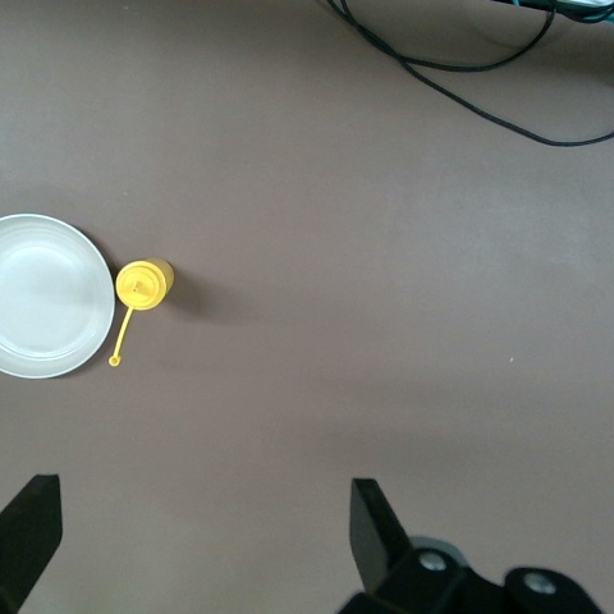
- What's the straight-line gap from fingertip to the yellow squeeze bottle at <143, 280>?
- The gap between the jaw tips and the yellow squeeze bottle at <143, 280> is about 0.322m.
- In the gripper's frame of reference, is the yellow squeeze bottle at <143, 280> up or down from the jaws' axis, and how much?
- The TCP, moving up or down in the gripper's own frame to center on the yellow squeeze bottle at <143, 280>, needs to go 0.051m up.
